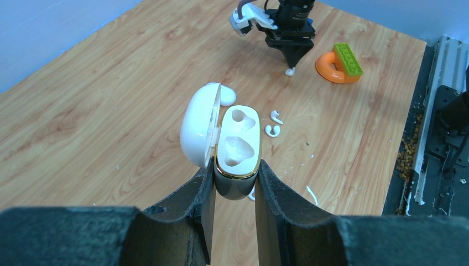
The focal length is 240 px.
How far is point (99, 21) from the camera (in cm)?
56.3
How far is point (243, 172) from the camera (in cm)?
11.0
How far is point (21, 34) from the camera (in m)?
0.45
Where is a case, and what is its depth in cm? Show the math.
Position in the image: (239, 145)
Endpoints: (185, 112), (258, 167)
Span in pixels = √((258 − 185)² + (167 − 112)²) = 91 px
Physical span ≈ 4.2 cm
Distance from the camera = focal length × physical span ÷ span in pixels = 240 × 4.2 ÷ 91 = 11.1 cm
